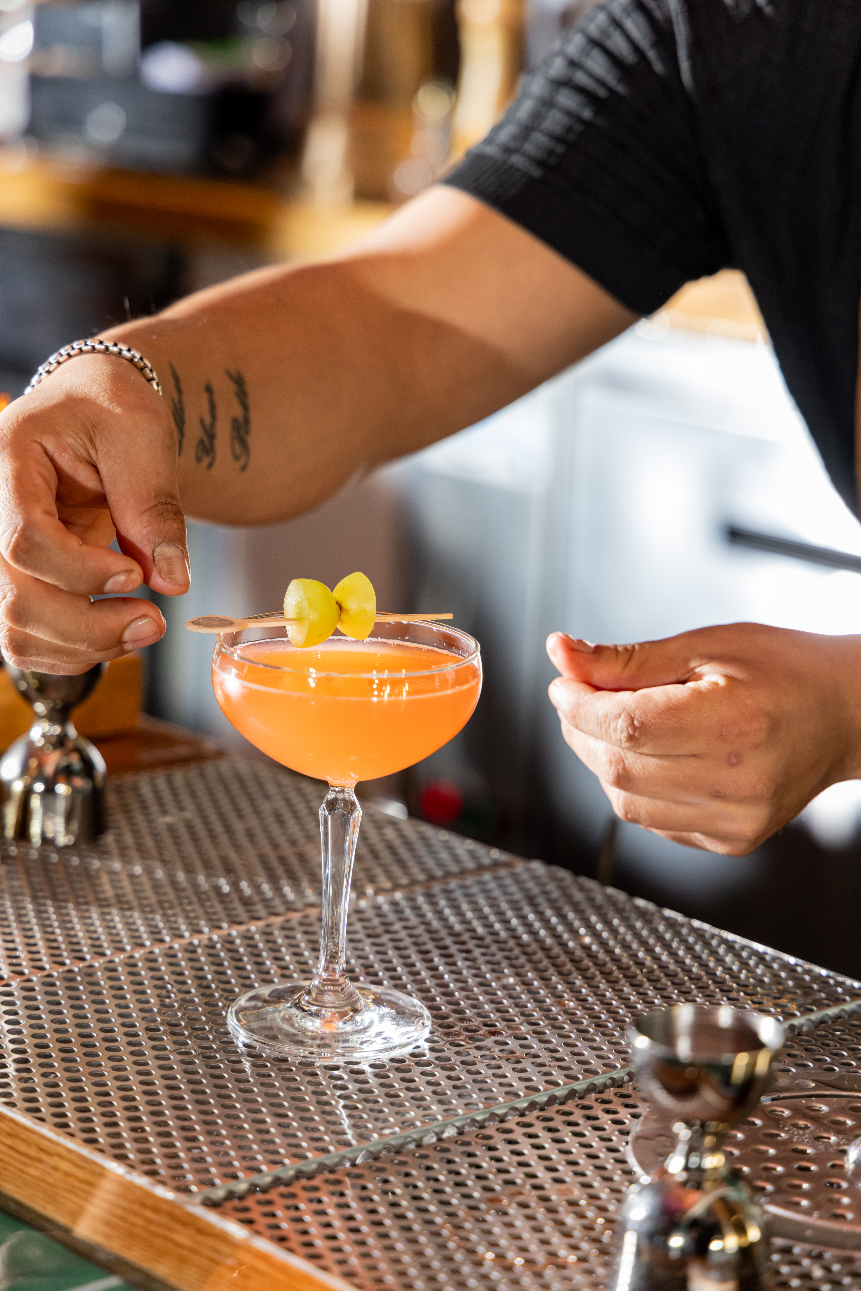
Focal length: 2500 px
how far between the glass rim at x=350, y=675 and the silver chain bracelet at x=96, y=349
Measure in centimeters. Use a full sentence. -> The distance from the glass rim at x=350, y=675 to the silver chain bracelet at x=96, y=349 is 21.0 centimeters.
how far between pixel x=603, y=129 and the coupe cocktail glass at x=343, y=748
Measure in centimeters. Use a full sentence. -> The distance from pixel x=603, y=129 to the coupe cocktail glass at x=343, y=748 is 41.9 centimeters.
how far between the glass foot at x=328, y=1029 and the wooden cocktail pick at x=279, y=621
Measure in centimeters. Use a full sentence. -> The distance from the glass foot at x=328, y=1029 to the wooden cocktail pick at x=279, y=621 is 15.1 centimeters.
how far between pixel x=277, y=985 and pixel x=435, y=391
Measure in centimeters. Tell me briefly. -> The distance from pixel x=277, y=985 to pixel x=435, y=391 is 39.6 centimeters.
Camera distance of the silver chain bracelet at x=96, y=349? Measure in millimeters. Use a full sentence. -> The range from the camera to the silver chain bracelet at x=96, y=349 is 1012 millimeters.
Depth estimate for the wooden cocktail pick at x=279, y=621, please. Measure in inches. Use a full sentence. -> Looking through the camera, the wooden cocktail pick at x=279, y=621 is about 36.1 inches away.
